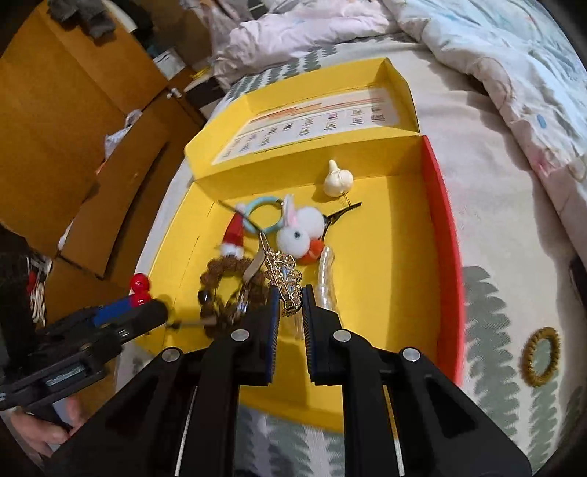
Query: Between pixel (191, 273) and pixel (336, 188), which is at greater depth?
Result: pixel (191, 273)
Query: how far behind pixel (141, 334), depth-wise, is pixel (361, 58)? Use meters. Roughly is fine. Just the number.
Result: 0.31
Query: Say the depth of pixel (116, 105). Use meters. Roughly is fine. Just the number.
Result: 0.83
Query: Is the separation between pixel (104, 265) and the camera under 0.5 m? (yes/no)
Result: No
Query: Distance between pixel (336, 188) and pixel (191, 273) please
Use meters. Roughly is fine. Just the number.
Result: 0.22
Query: In this picture, how far from the camera is pixel (198, 355)? Use meters. Roughly is fine. Just the number.
Result: 0.07
